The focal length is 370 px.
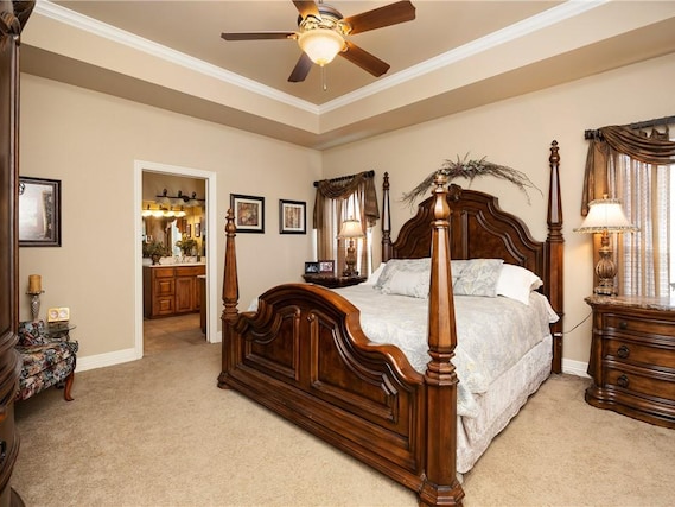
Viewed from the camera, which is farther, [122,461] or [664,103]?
[664,103]

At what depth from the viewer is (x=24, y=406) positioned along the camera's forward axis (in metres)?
2.86

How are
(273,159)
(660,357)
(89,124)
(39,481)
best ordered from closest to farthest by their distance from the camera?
(39,481) < (660,357) < (89,124) < (273,159)

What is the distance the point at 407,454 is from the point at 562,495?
748mm

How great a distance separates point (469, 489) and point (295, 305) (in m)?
1.42

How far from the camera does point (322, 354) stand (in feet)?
7.63

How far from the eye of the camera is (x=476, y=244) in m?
3.84

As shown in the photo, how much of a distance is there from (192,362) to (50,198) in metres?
2.02

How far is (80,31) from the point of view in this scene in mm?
3126

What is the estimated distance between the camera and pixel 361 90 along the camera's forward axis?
4.33m

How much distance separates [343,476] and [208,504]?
0.65 meters

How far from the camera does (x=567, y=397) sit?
9.23ft

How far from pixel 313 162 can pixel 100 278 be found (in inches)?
127

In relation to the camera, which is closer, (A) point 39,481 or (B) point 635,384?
(A) point 39,481

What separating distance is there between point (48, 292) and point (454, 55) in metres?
4.39

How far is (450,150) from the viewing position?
166 inches

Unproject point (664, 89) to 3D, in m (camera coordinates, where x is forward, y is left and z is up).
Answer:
(2.88, -2.62, 1.31)

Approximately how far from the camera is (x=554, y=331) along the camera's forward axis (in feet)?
11.0

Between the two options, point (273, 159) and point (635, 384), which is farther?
point (273, 159)

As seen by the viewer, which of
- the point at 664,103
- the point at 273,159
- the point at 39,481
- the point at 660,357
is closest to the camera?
the point at 39,481

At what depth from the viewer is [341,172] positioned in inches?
216

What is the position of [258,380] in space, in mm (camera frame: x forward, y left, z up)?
(2800, 587, -945)

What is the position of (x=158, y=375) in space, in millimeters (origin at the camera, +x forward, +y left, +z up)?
(3528, 1656, -1134)
